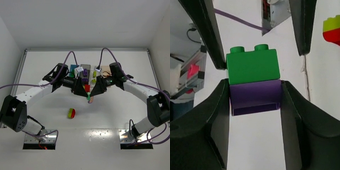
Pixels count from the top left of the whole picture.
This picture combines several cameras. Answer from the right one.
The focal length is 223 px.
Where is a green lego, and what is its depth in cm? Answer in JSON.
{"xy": [252, 64], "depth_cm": 13.5}
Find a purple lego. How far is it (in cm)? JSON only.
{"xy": [255, 97], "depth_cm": 13.5}
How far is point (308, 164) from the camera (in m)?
0.07
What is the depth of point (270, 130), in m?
0.44
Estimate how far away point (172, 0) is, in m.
1.16
